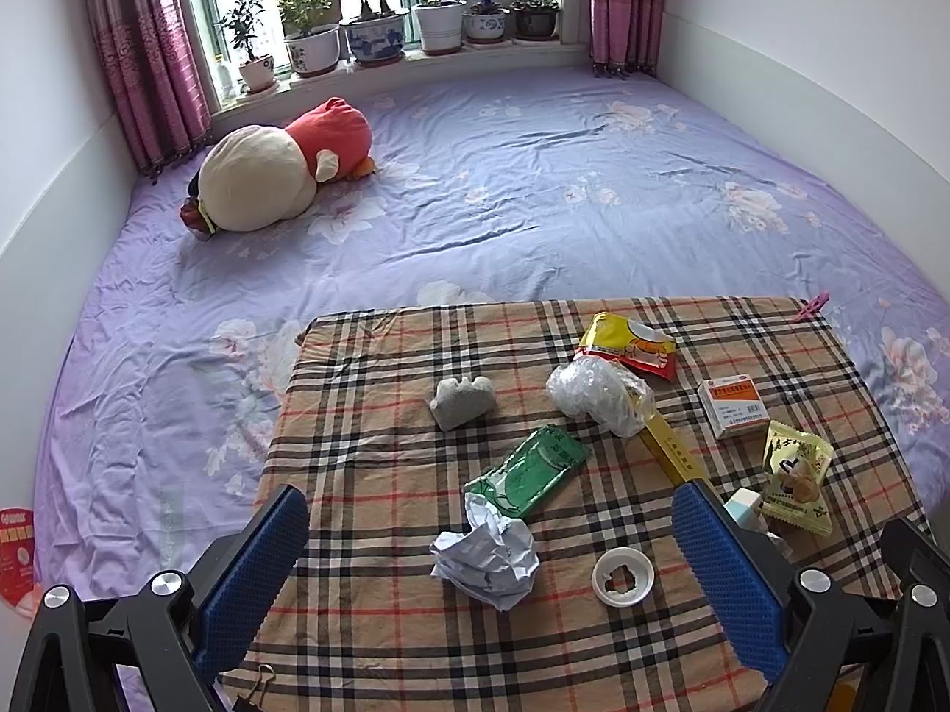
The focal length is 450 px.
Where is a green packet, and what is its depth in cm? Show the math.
Position in the image: (548, 454)
Endpoints: (510, 454), (546, 492)
Size in pixels = √((546 − 510)² + (492 − 454)²) = 52 px
Physical size ≈ 3.8 cm
Distance = focal length × physical size / size in pixels = 450 × 3.8 / 52 = 32.9 cm
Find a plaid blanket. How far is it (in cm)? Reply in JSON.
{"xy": [384, 657], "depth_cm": 23.1}
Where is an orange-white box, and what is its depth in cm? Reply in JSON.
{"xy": [732, 404], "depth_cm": 32.8}
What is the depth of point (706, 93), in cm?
136.2
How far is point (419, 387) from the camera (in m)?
0.378
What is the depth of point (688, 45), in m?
1.329
